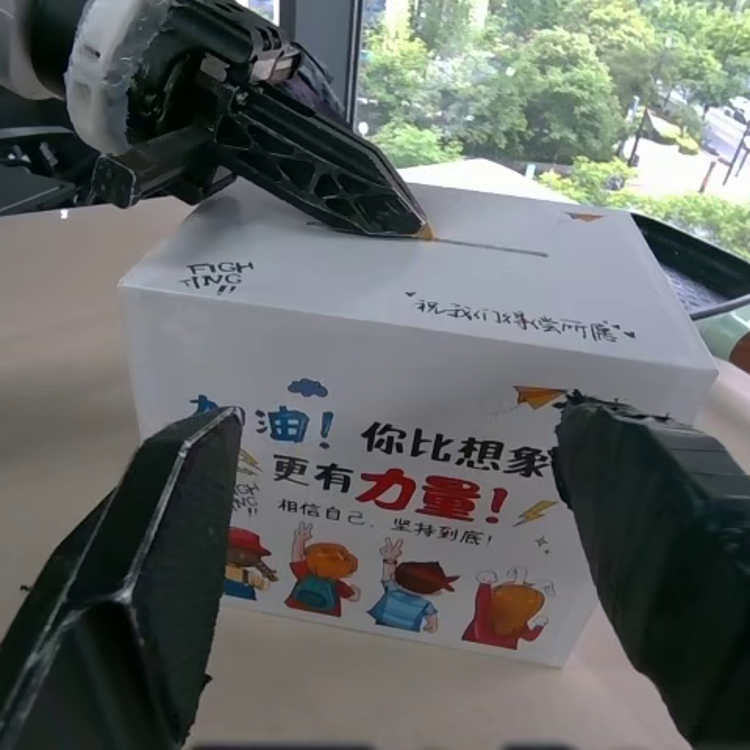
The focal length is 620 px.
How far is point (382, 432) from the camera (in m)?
0.182
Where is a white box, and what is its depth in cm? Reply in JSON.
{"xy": [399, 371], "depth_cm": 17.0}
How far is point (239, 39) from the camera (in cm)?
19.2
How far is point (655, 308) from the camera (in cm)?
17.8
